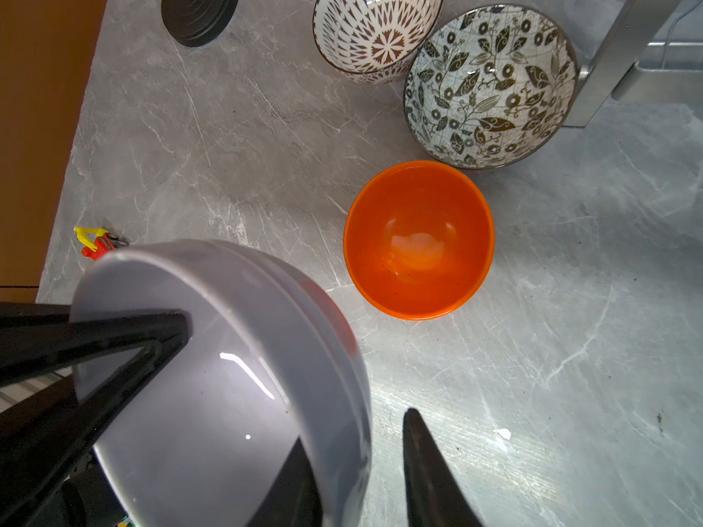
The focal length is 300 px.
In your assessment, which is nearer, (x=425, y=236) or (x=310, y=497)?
(x=310, y=497)

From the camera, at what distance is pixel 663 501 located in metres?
0.199

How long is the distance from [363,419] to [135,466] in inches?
4.20

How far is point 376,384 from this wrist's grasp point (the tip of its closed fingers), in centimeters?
18.8

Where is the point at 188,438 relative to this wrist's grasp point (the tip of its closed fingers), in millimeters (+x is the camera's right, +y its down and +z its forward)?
(-78, 24, 41)

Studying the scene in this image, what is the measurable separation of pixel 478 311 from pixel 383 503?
0.179 meters

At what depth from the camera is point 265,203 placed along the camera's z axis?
332 millimetres

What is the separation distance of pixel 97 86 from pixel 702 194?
0.705 m

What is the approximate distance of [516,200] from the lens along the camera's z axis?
244mm

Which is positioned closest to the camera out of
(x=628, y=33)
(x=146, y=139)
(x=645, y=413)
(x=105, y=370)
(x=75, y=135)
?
(x=105, y=370)

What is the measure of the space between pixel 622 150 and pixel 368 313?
0.794ft

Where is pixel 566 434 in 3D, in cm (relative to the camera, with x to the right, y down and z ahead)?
(16.5, 12.2, 22.1)

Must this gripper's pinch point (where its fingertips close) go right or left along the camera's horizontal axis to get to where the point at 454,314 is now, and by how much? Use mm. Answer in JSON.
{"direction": "right", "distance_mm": 85}

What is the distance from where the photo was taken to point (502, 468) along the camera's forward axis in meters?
0.234

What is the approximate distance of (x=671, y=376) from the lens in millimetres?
201

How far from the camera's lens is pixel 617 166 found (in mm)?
221

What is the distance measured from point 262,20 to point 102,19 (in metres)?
0.300

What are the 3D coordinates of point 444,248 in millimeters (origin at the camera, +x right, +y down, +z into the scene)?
(79, -12, 243)

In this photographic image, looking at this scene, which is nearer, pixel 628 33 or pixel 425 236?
pixel 628 33

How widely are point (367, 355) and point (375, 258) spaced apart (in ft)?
0.288

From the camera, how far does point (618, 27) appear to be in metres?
0.149

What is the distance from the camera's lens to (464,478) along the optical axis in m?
0.243

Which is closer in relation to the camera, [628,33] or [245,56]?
[628,33]

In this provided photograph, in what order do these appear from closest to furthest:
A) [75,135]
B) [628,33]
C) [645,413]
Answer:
[628,33] → [645,413] → [75,135]

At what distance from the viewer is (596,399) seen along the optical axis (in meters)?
0.216

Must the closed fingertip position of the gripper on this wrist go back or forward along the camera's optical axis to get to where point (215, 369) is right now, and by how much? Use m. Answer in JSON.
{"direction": "forward", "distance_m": 0.051}

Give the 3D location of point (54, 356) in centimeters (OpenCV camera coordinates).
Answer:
(-8.9, 2.6, 9.4)
